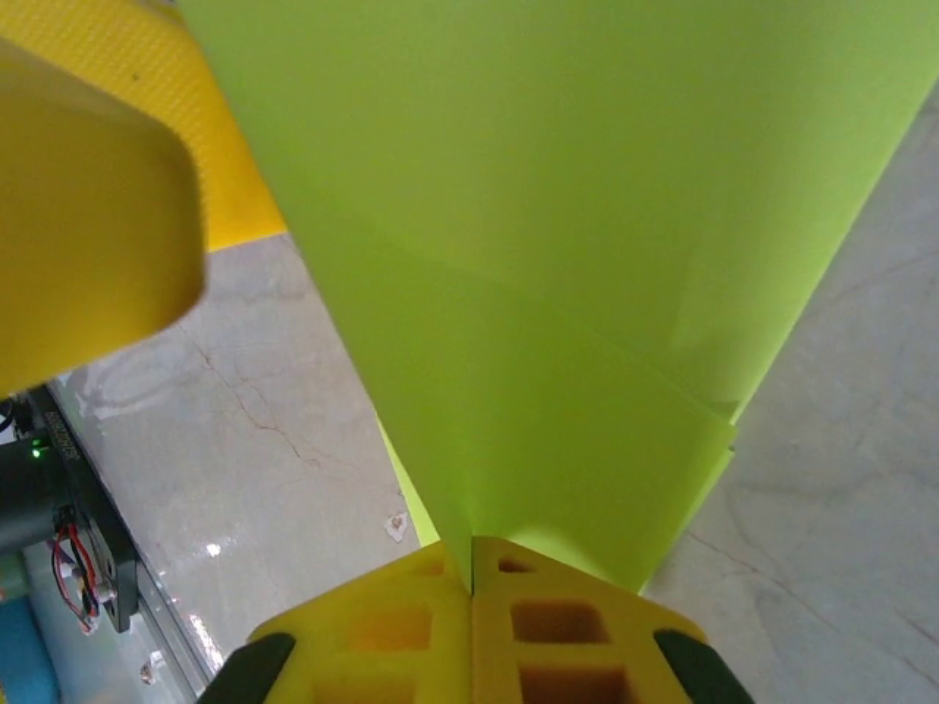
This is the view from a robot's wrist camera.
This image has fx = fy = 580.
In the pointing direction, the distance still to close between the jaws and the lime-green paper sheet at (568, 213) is 9 mm.
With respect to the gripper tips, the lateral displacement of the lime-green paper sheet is 12 mm to the right.
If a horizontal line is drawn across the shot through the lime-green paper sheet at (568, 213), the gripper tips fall below it.
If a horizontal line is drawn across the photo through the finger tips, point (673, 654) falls below it.
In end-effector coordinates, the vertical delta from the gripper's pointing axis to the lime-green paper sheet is 55 mm up.
